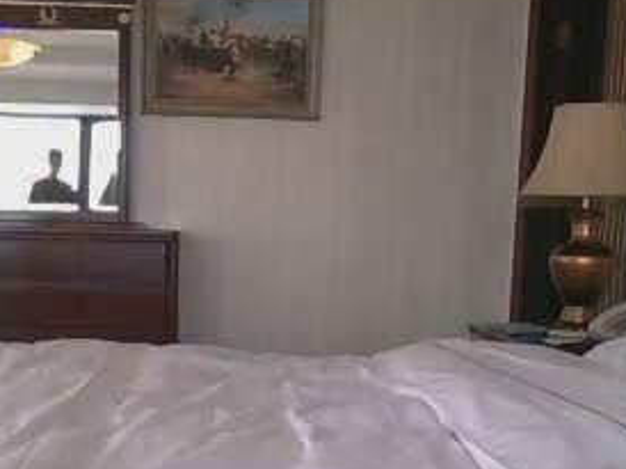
Prompt: How far away from the viewer does the spot at (565, 163) sit, in cm? Say it as you would aloud.
Response: two hundred eighty-two centimetres

Prompt: From the viewpoint of this shot, is the spot at (519, 271) under 770 centimetres away?
Response: yes

Prompt: Report the point-to-point distance between the spot at (565, 163) and the spot at (519, 271). Report lengths in cm. Say it as you would aloud.
Response: one hundred thirty-one centimetres

Prompt: The spot at (277, 282) — depth, in cm? Say it as you would aloud.
Response: four hundred two centimetres

